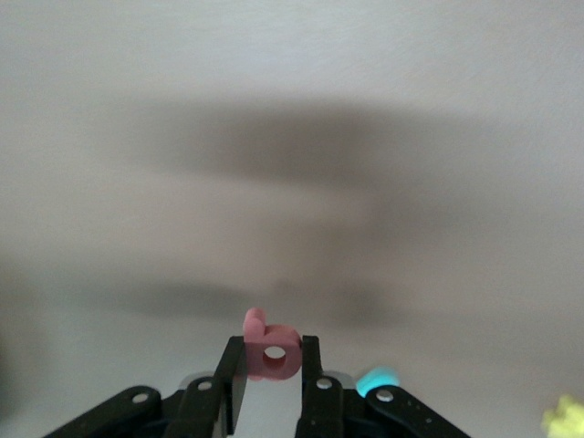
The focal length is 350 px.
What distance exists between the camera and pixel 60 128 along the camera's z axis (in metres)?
0.166

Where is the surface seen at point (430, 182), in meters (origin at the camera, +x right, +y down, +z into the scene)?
(0.066, -0.020, 0.173)

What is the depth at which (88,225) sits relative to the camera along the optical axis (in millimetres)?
185

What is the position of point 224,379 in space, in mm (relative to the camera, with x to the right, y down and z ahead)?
(-25, 55, 124)

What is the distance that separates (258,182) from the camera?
0.573ft

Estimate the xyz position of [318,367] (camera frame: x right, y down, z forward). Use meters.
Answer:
(0.009, 0.054, 0.131)

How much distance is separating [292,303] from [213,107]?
112 millimetres

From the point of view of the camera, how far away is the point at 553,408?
0.748ft

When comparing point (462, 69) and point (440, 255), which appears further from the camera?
point (440, 255)

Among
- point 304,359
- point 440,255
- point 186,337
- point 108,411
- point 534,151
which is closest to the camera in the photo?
point 108,411

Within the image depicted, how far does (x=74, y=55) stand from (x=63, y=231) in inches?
3.50

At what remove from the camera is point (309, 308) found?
20.3 cm

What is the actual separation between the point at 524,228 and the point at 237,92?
158 millimetres

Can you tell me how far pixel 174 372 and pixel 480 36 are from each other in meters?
0.245

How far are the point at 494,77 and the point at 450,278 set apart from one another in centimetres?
10.3

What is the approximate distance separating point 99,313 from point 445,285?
0.657 ft

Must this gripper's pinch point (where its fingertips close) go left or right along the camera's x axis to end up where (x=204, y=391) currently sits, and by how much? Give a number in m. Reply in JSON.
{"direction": "left", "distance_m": 0.019}

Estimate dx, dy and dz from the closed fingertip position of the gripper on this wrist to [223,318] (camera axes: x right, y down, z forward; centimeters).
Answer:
(-3.2, -0.7, 4.2)

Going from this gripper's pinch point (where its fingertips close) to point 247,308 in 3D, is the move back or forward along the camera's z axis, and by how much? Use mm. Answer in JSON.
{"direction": "forward", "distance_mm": 39}

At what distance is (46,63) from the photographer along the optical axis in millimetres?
155

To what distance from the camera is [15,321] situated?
21.0cm

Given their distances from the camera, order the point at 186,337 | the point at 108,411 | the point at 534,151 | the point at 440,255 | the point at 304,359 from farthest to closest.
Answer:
the point at 186,337 > the point at 440,255 > the point at 534,151 > the point at 304,359 > the point at 108,411

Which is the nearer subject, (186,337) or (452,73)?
(452,73)

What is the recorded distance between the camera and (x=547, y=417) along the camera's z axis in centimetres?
23.0

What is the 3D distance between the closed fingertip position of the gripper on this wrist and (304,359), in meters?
0.031

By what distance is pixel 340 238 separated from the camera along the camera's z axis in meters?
0.185

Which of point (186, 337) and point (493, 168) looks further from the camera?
point (186, 337)
